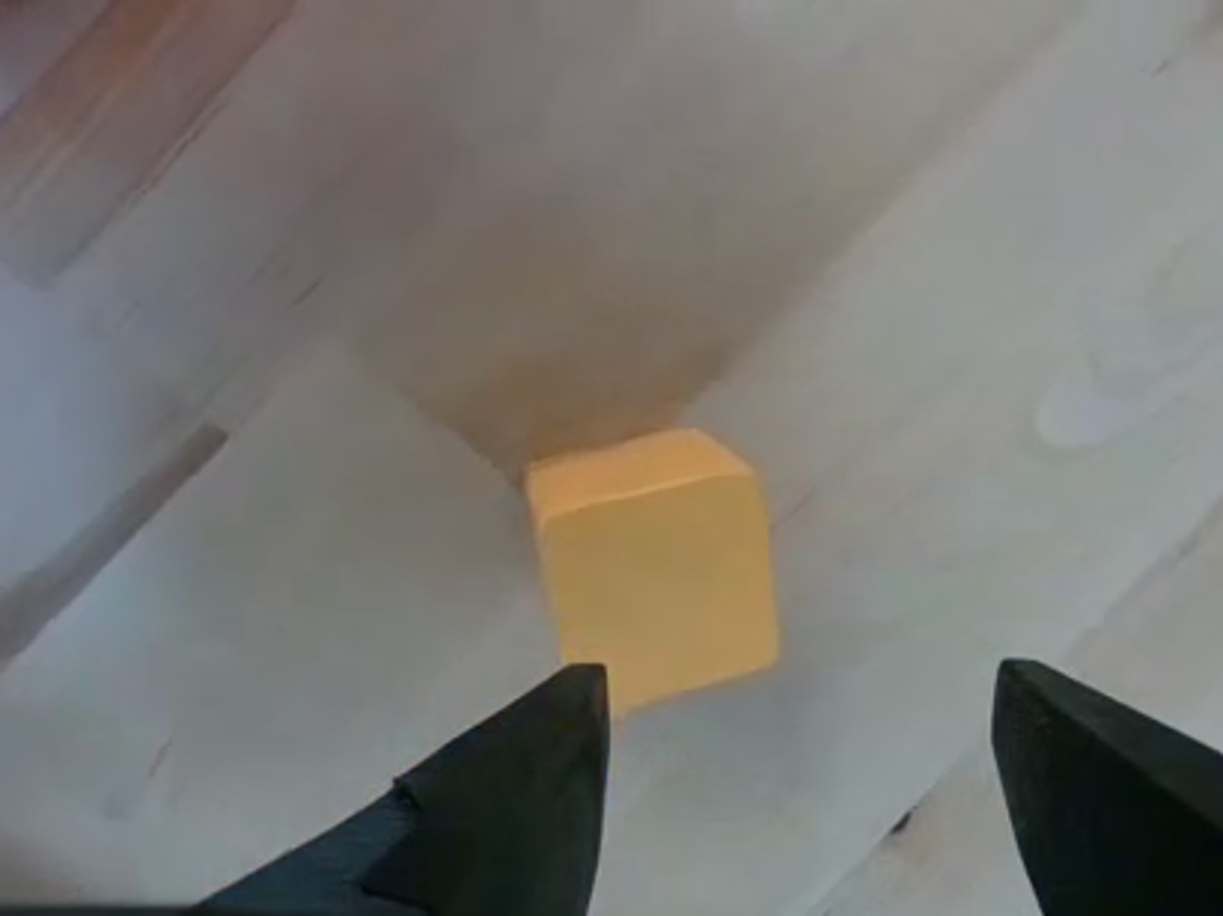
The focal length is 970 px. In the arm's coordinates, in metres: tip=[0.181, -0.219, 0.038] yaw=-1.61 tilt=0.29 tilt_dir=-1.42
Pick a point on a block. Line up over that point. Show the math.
Block: at (650, 507)
Where the gripper would land: (762, 647)
Offset right in the image ≈ -0.015 m
Offset up in the image ≈ 0.019 m
Image right, in the arm's axes = (cos(yaw), sin(yaw)) = (cos(-1.61), sin(-1.61)) = (-0.039, -0.999)
Image up, in the arm's axes = (-sin(yaw), cos(yaw)) = (0.999, -0.039)
Move = offset right * image right + offset up * image up = -0.015 * (-0.039, -0.999) + 0.019 * (0.999, -0.039) = (0.020, 0.014) m
New position = tip + move = (0.181, -0.219) + (0.020, 0.014) = (0.201, -0.205) m
Distance to move = sqrt(0.020^2 + 0.014^2) = 0.024 m
Already lined up (within 0.02 m)? 0.024 >= 0.02, so no
